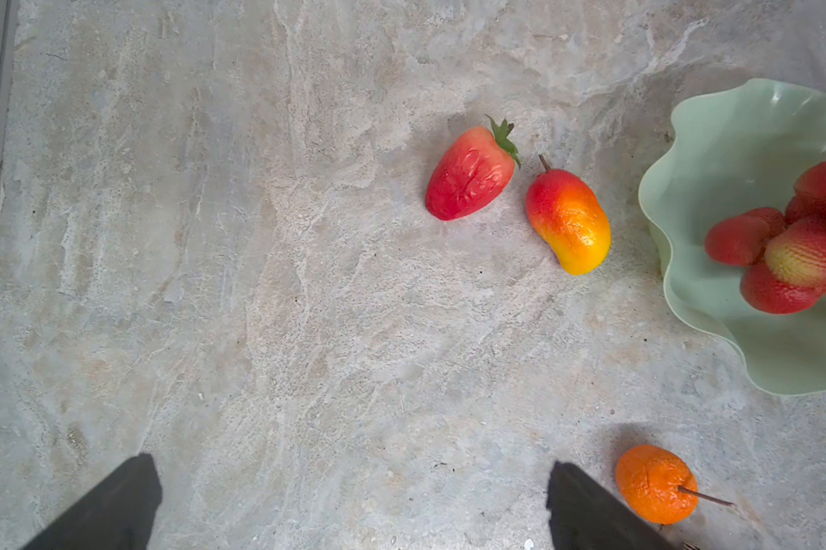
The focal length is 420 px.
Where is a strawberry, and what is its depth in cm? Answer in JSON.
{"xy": [473, 172], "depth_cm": 32.8}
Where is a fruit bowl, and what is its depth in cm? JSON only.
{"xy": [759, 130], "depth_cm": 36.8}
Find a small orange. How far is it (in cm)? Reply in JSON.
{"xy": [652, 472], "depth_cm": 30.5}
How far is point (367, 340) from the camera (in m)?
0.329
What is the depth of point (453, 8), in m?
0.388
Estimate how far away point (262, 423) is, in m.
0.314
